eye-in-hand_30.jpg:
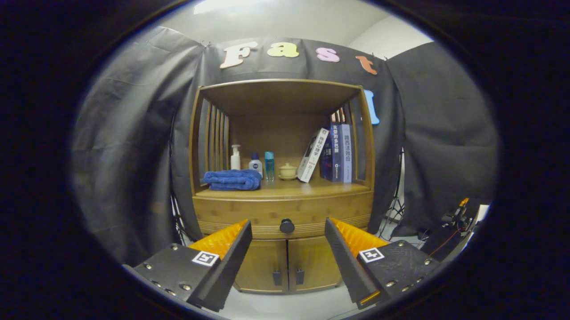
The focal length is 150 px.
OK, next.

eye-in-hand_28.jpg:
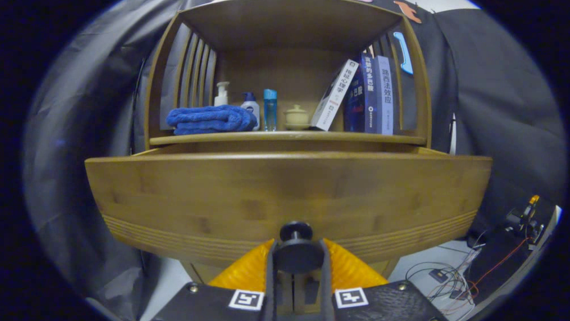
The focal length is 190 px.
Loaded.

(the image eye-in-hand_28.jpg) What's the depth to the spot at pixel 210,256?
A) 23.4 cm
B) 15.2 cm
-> B
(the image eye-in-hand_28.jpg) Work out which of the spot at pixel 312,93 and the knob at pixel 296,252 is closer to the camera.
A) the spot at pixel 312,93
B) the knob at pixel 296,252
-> B
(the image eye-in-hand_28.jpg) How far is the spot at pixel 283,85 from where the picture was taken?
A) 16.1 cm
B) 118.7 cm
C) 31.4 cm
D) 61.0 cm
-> D
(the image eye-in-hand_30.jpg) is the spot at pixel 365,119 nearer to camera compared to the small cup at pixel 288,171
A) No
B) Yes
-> B
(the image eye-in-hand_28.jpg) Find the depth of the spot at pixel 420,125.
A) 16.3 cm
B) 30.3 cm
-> B
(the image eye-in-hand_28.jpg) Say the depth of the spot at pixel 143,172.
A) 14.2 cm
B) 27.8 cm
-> A
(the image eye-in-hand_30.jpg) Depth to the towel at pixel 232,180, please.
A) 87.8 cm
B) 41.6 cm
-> B
